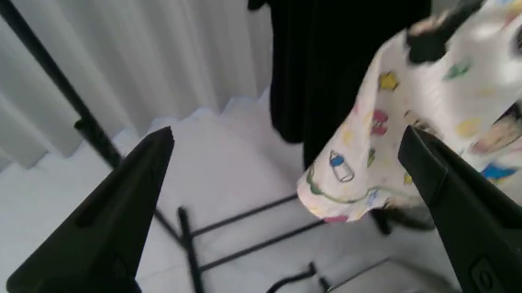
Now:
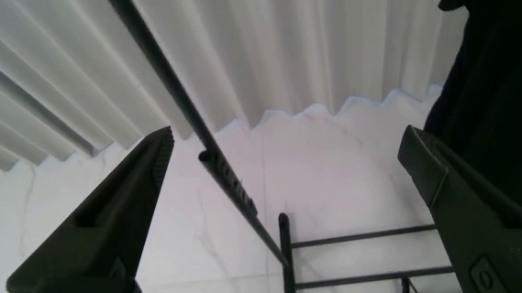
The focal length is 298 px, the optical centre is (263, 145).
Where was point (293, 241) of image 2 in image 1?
[193, 230]
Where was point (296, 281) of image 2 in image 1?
[200, 265]
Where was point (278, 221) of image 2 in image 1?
[177, 214]
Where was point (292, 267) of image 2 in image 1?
[194, 254]
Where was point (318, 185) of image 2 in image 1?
[211, 177]
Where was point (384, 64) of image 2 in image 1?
[254, 65]
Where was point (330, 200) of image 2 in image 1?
[223, 187]
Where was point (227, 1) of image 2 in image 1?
[99, 9]
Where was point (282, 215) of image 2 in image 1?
[180, 209]
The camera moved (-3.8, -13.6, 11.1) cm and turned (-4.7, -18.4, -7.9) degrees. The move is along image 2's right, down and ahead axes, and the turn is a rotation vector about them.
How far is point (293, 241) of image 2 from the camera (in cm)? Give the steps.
Match in image 1: (193, 230)
Lens distortion: small
Corrected for the turn = (193, 230) rotated by (4.7, 18.4, 7.9) degrees = (281, 199)
Disparity in y = 199 − 241 = -42 px
Pixels from centre = 199 − 145 = 54 px
Depth = (focal length × move down − pixels from centre × move ahead) / disparity = (298 × (-13.6) − 54 × 11.1) / (-42) = (-4052.8 − 599.4) / (-42) = -4652.2 / (-42) = 110.8 cm
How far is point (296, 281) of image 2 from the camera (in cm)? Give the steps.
Match in image 1: (200, 265)
Lens distortion: small
Corrected for the turn = (200, 265) rotated by (4.7, 18.4, 7.9) degrees = (283, 232)
Disparity in y = 232 − 281 = -49 px
Pixels from centre = 232 − 145 = 87 px
Depth = (focal length × move down − pixels from centre × move ahead) / disparity = (298 × (-13.6) − 87 × 11.1) / (-49) = (-4052.8 − 965.7) / (-49) = -5018.5 / (-49) = 102.4 cm
